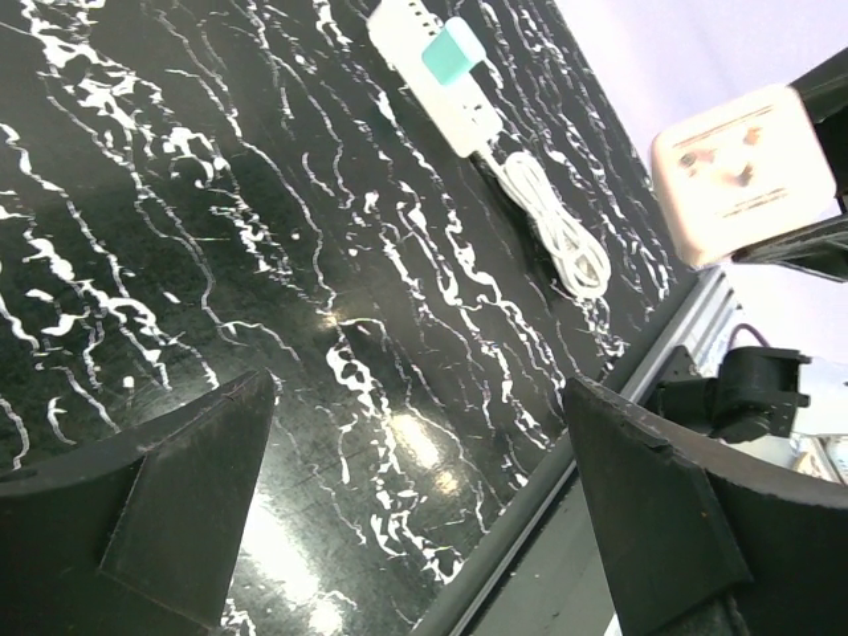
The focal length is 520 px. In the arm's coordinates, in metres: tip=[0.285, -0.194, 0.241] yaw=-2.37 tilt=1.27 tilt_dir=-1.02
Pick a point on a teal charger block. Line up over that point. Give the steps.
Teal charger block: at (455, 52)
Going straight down, the gripper lands at: (219, 448)
Gap right in the image ≈ 0.138 m
Gap up in the image ≈ 0.347 m
Image right, in the arm's axes = (cos(yaw), sin(yaw)) = (cos(-2.37), sin(-2.37)) = (-0.717, -0.697)
Image up, in the arm's axes = (-sin(yaw), cos(yaw)) = (0.697, -0.717)
Move = gap right · image right + gap up · image up = 0.138 · (-0.717, -0.697) + 0.347 · (0.697, -0.717) = (0.143, -0.345) m
New position = tip + move = (0.285, -0.194) + (0.143, -0.345) = (0.428, -0.539) m
Distance to move = √(0.143² + (-0.345)²) = 0.373 m
Lined up already (within 0.02 m)? 0.373 ≥ 0.02, so no
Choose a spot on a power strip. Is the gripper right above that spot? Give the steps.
Power strip: at (402, 25)
Going straight down, the gripper lands at: (219, 448)
Gap right in the image ≈ 0.101 m
Gap up in the image ≈ 0.385 m
Image right, in the arm's axes = (cos(yaw), sin(yaw)) = (cos(-2.37), sin(-2.37)) = (-0.717, -0.697)
Image up, in the arm's axes = (-sin(yaw), cos(yaw)) = (0.697, -0.717)
Move = gap right · image right + gap up · image up = 0.101 · (-0.717, -0.697) + 0.385 · (0.697, -0.717) = (0.196, -0.346) m
New position = tip + move = (0.285, -0.194) + (0.196, -0.346) = (0.481, -0.540) m
Distance to move = √(0.196² + (-0.346)²) = 0.398 m
Lined up (within 0.02 m)? 0.398 ≥ 0.02, so no
